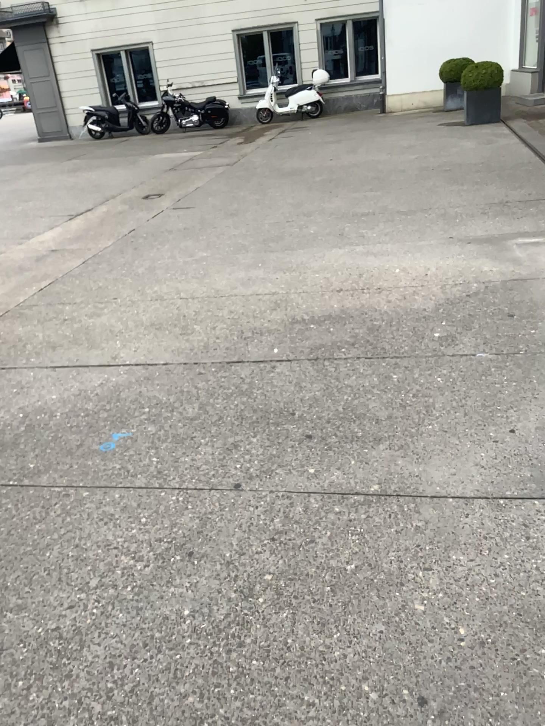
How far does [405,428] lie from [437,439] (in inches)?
6.1

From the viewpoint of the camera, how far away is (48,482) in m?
2.66

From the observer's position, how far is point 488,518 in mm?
2084

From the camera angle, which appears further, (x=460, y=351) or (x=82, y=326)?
(x=82, y=326)

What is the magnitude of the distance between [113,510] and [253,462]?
1.95 ft

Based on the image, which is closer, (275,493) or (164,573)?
(164,573)

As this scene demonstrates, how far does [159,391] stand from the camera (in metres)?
3.29

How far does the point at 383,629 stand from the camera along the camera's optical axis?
1749mm

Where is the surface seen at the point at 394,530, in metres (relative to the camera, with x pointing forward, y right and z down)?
(2.11, 0.43, 0.61)

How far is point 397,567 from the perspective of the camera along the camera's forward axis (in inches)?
76.9

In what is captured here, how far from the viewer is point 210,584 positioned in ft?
6.55

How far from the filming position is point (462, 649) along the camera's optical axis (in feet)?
5.45

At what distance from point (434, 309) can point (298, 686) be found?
8.80ft

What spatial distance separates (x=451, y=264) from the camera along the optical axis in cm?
463

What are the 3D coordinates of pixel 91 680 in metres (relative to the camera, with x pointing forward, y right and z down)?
(1.73, -0.51, 0.93)

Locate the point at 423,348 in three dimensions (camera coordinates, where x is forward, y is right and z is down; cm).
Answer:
(333, 83, -3)

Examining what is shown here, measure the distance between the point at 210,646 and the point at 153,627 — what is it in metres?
0.21

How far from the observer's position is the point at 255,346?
3646 millimetres

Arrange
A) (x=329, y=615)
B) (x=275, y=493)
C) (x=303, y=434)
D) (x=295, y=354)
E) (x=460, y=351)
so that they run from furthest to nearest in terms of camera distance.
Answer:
1. (x=295, y=354)
2. (x=460, y=351)
3. (x=303, y=434)
4. (x=275, y=493)
5. (x=329, y=615)

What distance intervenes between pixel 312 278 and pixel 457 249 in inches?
48.4

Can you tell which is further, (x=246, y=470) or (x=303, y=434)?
(x=303, y=434)

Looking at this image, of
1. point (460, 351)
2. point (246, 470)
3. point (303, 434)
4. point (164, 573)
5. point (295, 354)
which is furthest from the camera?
point (295, 354)

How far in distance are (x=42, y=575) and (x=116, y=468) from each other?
24.3 inches
